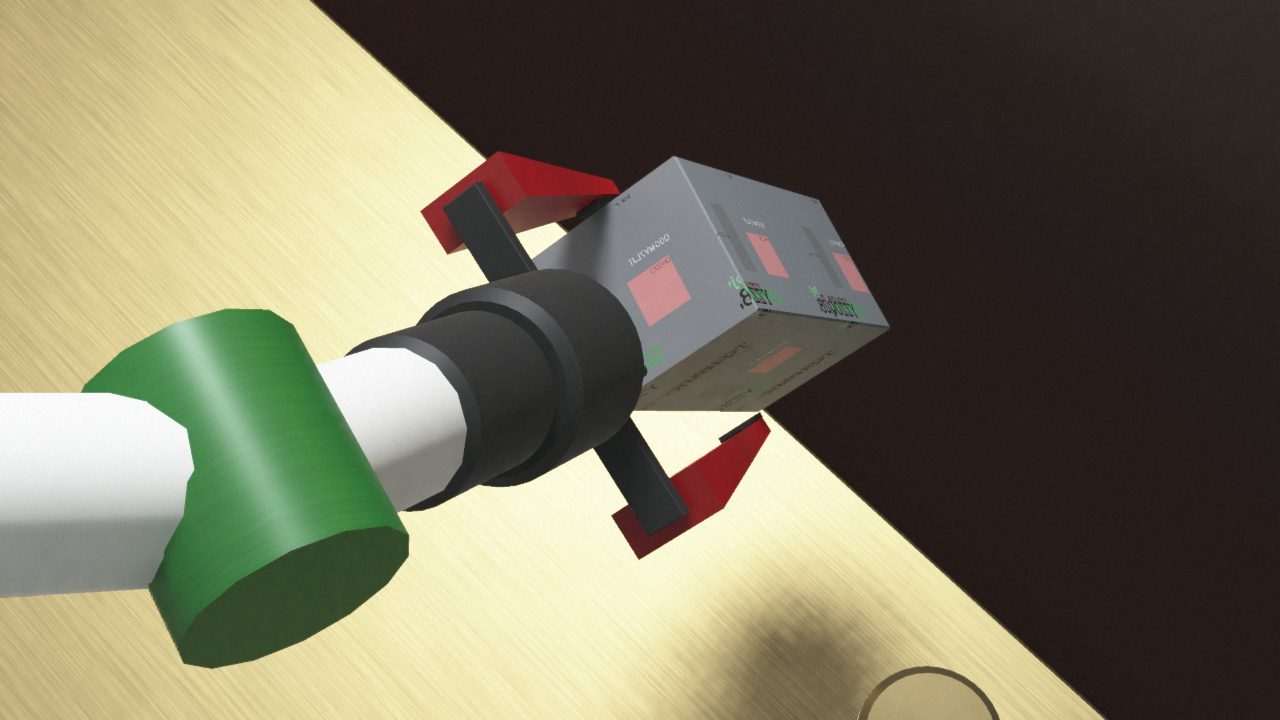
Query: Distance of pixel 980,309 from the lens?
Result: 1.125 metres
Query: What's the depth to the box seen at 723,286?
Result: 0.612 metres
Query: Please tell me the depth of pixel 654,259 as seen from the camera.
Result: 0.626 metres
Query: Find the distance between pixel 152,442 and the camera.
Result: 0.351 metres
